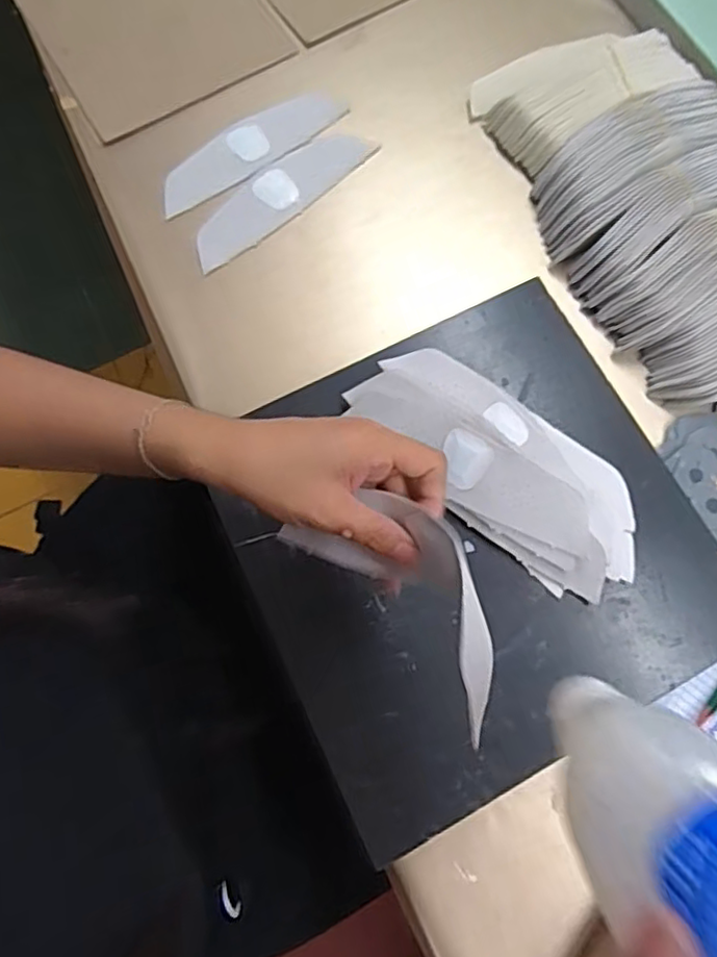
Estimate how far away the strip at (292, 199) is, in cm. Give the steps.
Opposite edges: (199, 264), (367, 141)
Actual size: about 18.3 cm
Apparent size = sqrt((367 - 199)^2 + (264 - 141)^2) = 208 px
Focal length: about 650 px
Distance = focal length * actual size / apparent size = 650 * 18.3 / 208 = 57.2 cm
